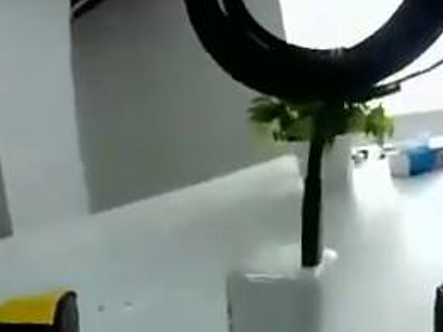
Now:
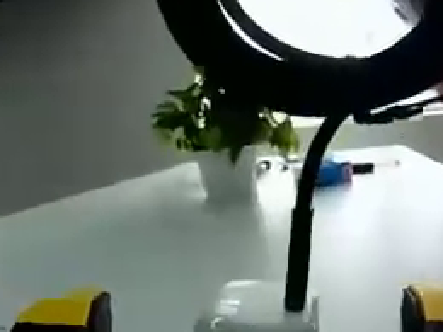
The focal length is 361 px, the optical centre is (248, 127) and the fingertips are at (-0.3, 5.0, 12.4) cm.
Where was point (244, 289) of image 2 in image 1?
[272, 251]
